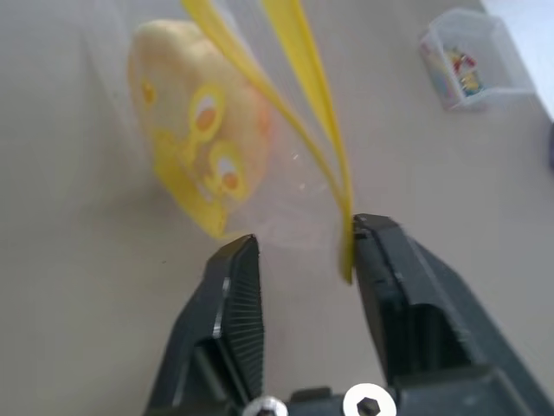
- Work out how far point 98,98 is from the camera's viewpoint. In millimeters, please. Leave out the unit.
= 189
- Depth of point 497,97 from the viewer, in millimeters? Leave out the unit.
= 361
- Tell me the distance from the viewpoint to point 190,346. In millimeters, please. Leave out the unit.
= 63
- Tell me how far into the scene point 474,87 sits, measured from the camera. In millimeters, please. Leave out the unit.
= 365
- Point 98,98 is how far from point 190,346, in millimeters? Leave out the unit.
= 174
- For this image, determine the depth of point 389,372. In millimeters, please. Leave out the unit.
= 70
